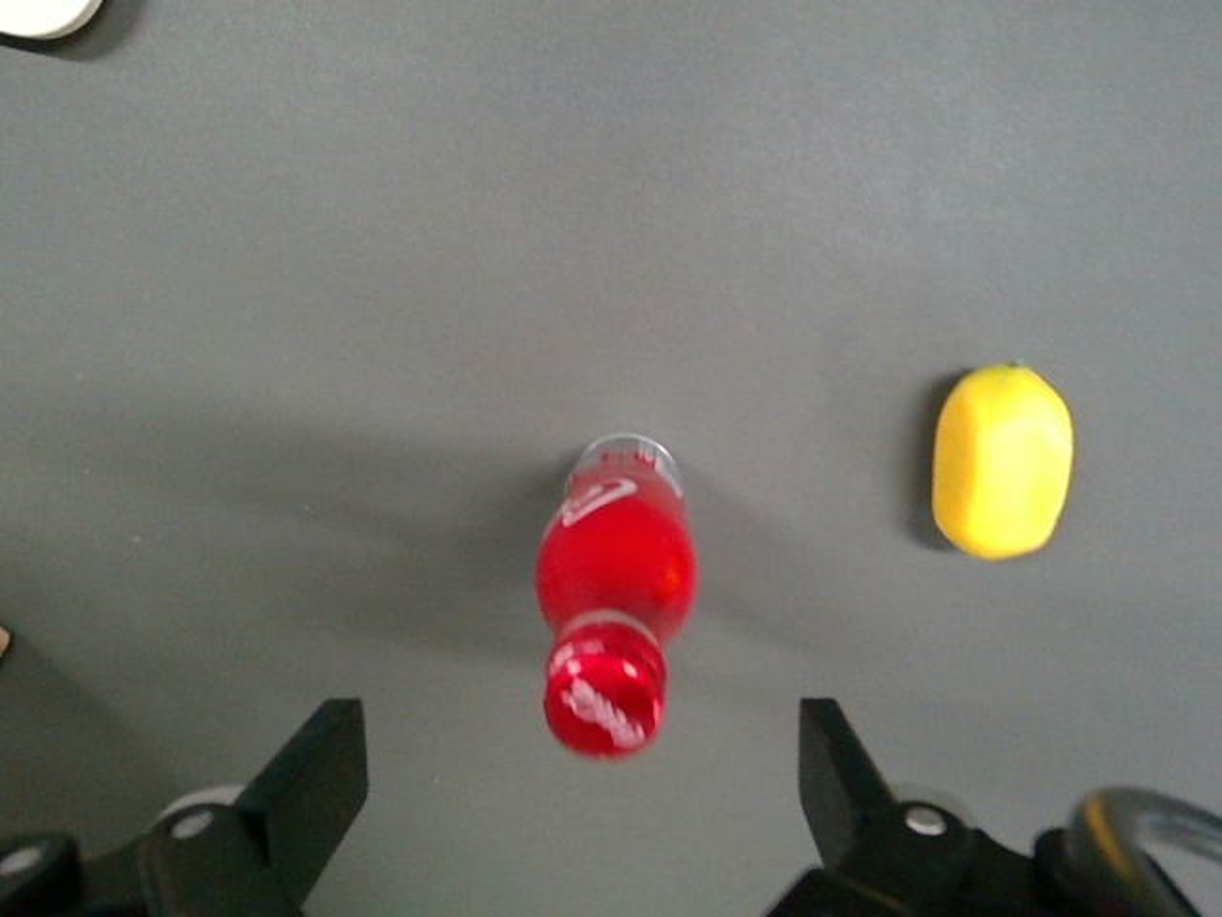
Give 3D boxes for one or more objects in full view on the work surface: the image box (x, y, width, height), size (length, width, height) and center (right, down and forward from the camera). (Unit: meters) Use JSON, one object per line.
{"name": "red plastic bottle", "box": [537, 434, 160, 324], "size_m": [0.047, 0.036, 0.185], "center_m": [0.002, 0.027, 0.249]}
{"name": "yellow lemon", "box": [932, 363, 141, 197], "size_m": [0.079, 0.044, 0.045], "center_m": [0.160, -0.001, 0.309]}

